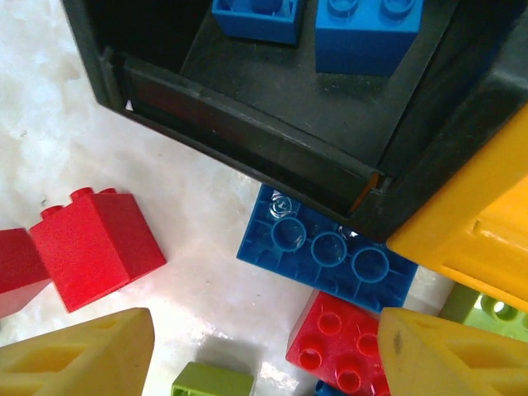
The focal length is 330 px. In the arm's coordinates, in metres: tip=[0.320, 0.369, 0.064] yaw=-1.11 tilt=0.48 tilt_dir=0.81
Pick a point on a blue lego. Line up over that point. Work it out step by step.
Blue lego: at (294, 242)
Spot straight below the gripper: (286, 279)
Error right in the image ≈ 0.005 m
Error up in the image ≈ 0.019 m
Image right, in the arm's axes = (cos(yaw), sin(yaw)) = (cos(-1.11), sin(-1.11)) = (0.445, -0.896)
Image up, in the arm's axes = (-sin(yaw), cos(yaw)) = (0.896, 0.445)
Move = error right × image right + error up × image up = 0.005 × (0.445, -0.896) + 0.019 × (0.896, 0.445) = (0.019, 0.004) m
Goal = tip + move = (0.320, 0.369) + (0.019, 0.004) = (0.339, 0.373) m
Distance to move = √(0.019² + 0.004²) = 0.019 m
Already lined up (within 0.02 m)? 0.019 < 0.02, so yes
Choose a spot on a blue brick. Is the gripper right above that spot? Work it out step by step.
Blue brick: at (256, 20)
Spot straight below the gripper: (286, 279)
Error right in the image ≈ -0.009 m
Error up in the image ≈ 0.105 m
Image right, in the arm's axes = (cos(yaw), sin(yaw)) = (cos(-1.11), sin(-1.11)) = (0.445, -0.896)
Image up, in the arm's axes = (-sin(yaw), cos(yaw)) = (0.896, 0.445)
Move = error right × image right + error up × image up = -0.009 × (0.445, -0.896) + 0.105 × (0.896, 0.445) = (0.090, 0.055) m
Goal = tip + move = (0.320, 0.369) + (0.090, 0.055) = (0.410, 0.424) m
Distance to move = √(0.090² + 0.055²) = 0.105 m
Lined up (within 0.02 m)? 0.105 ≥ 0.02, so no
